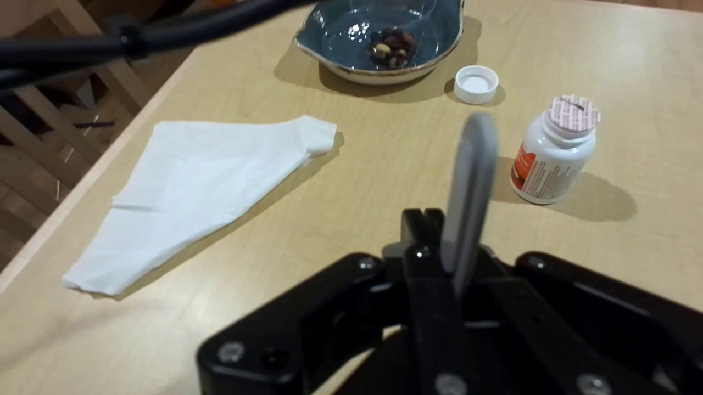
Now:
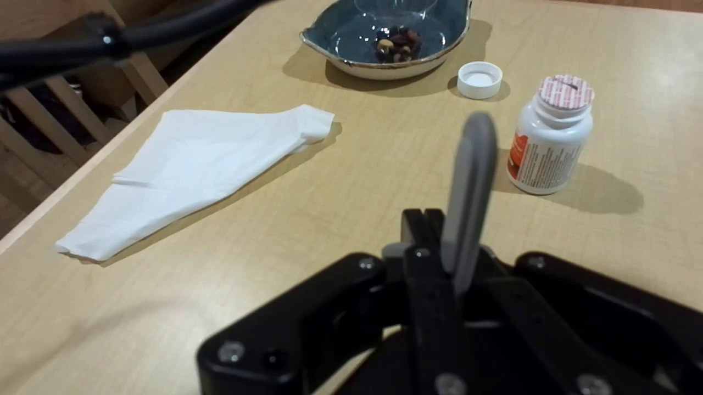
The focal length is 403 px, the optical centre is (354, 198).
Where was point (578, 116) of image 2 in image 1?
[585, 136]
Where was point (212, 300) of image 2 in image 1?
hidden
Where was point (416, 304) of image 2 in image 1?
on the gripper
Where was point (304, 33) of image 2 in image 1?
[297, 37]
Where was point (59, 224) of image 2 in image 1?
[60, 255]
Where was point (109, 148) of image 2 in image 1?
[100, 167]
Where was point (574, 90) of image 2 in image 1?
[581, 110]
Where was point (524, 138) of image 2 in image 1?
[531, 155]
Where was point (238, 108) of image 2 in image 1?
[233, 118]
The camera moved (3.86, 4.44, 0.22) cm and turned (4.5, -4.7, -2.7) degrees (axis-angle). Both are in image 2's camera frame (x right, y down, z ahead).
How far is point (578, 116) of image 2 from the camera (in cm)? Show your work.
Same point in image 1: (585, 136)
Lens distortion: small
With the camera's turn undone = (585, 136) rotated by (-4.5, 4.7, 2.7) degrees = (631, 178)
Parallax in y = 178 − 116 = 62 px
Pixels from centre = 178 − 198 = -20 px
Depth = (focal length × move down − pixels from centre × move ahead) ÷ parallax = (403 × 4.44 − (-20) × 0.22) ÷ 62 = (1789.32 − (-4.4)) ÷ 62 = 1793.72 ÷ 62 = 28.9 cm
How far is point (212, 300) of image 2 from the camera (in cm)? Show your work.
Same point in image 1: hidden, so can't triangulate
Estimated depth ≈ 31.3 cm
